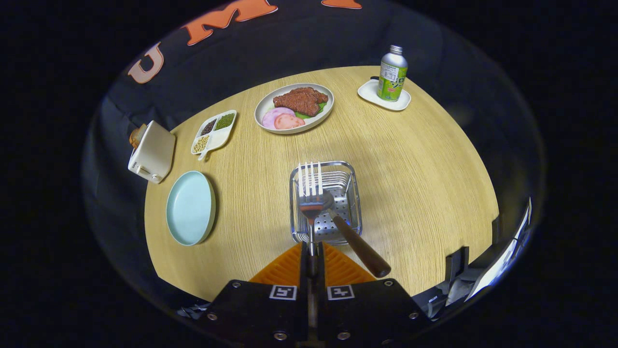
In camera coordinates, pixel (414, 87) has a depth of 14.2 in.
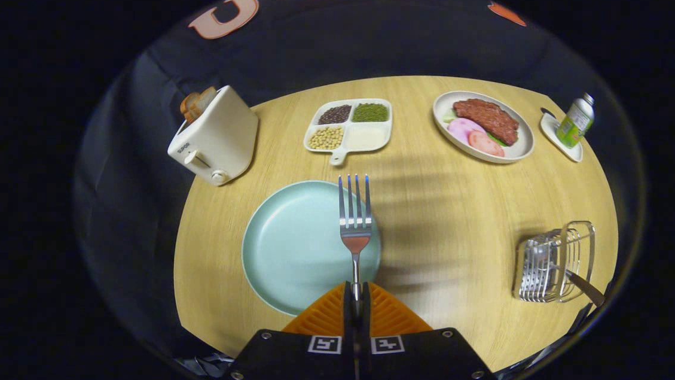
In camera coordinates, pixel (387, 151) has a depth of 12.3 in.
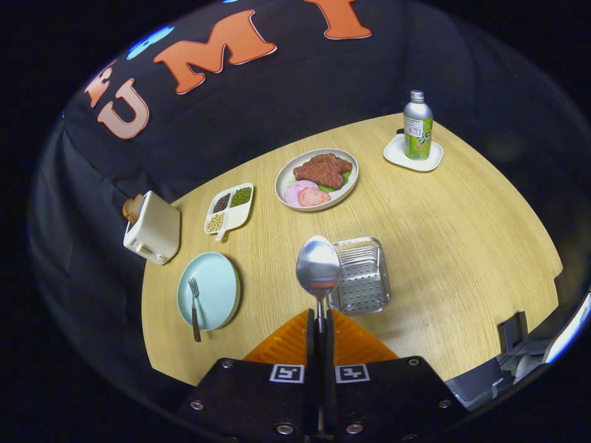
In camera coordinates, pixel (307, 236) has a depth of 15.5 in.
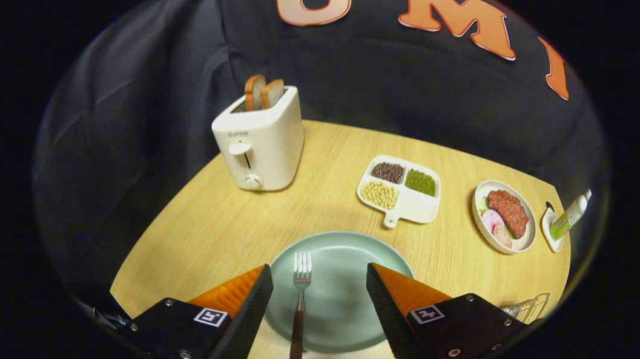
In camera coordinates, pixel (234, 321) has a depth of 2.5 in.
